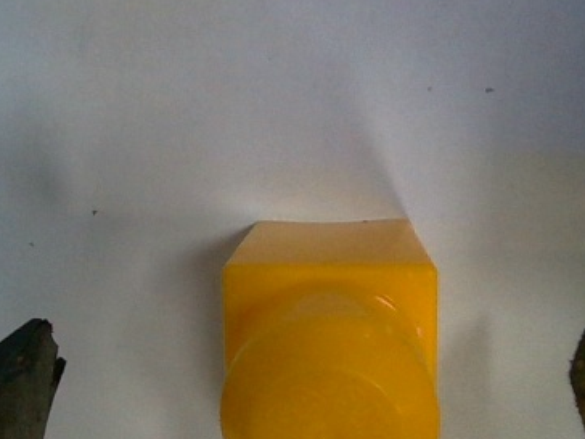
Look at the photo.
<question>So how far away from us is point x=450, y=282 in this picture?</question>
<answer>It's about 134 mm away.</answer>
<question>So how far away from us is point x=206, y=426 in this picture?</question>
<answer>It's about 144 mm away.</answer>
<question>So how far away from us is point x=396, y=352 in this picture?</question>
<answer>It's about 80 mm away.</answer>
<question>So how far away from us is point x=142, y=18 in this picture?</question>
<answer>It's about 129 mm away.</answer>
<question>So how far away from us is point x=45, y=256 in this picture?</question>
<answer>It's about 141 mm away.</answer>
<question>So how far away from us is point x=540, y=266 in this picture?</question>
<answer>It's about 132 mm away.</answer>
